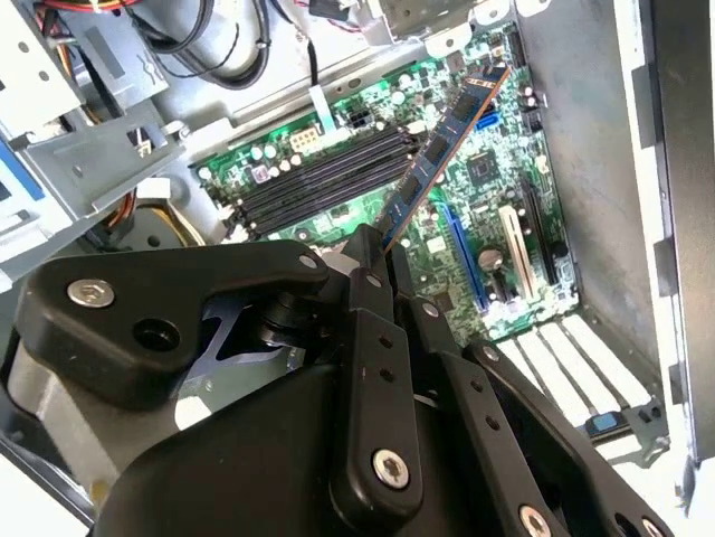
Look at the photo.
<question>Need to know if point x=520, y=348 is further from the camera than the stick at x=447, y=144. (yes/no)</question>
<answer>yes</answer>
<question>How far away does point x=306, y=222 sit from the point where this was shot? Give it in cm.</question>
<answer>34.6 centimeters</answer>
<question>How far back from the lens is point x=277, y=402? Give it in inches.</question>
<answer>2.9 inches</answer>
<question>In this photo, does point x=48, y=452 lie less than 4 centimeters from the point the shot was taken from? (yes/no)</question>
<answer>no</answer>
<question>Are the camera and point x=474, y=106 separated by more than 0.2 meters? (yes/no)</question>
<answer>no</answer>
